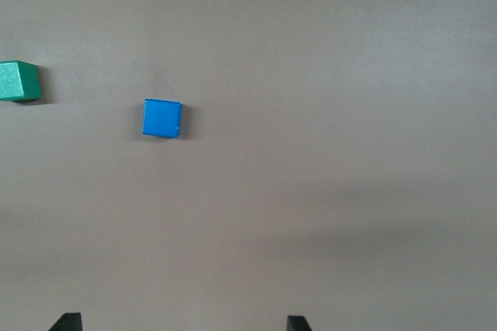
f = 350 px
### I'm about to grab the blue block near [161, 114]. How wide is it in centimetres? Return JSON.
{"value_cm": 5}

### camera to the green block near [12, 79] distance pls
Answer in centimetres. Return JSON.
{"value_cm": 47}

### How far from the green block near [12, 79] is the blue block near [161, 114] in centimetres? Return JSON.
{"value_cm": 21}

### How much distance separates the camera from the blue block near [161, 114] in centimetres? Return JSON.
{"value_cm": 49}

